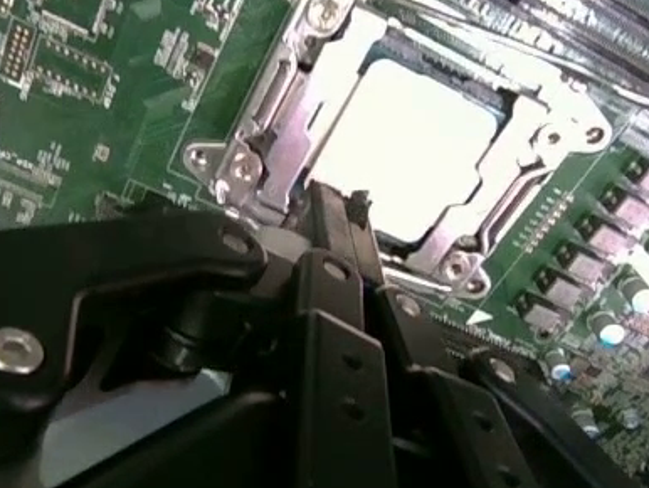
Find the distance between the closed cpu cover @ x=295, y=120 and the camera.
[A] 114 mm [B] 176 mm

B

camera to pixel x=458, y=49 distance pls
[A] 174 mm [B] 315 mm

A

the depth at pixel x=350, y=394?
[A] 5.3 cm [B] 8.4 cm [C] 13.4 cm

B

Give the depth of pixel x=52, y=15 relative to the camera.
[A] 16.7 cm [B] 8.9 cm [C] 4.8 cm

A

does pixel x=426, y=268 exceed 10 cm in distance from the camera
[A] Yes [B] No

A

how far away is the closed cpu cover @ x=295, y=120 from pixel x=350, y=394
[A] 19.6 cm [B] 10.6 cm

B

